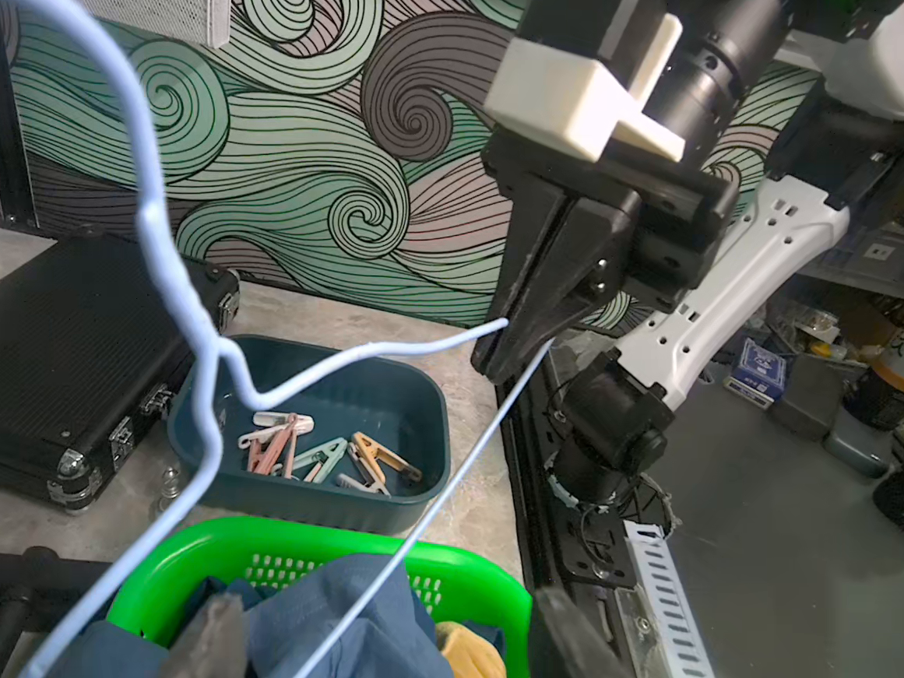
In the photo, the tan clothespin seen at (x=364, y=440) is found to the left of the gripper.
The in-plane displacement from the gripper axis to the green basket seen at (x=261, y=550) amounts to 80 millimetres left and 199 millimetres down.
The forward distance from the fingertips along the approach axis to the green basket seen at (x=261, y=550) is 179 millimetres.
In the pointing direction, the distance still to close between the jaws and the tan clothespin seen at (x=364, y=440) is 356 millimetres.
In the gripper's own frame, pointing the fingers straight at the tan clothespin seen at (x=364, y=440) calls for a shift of 19 millimetres left and 260 millimetres down.
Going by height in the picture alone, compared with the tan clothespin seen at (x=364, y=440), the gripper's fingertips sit lower.
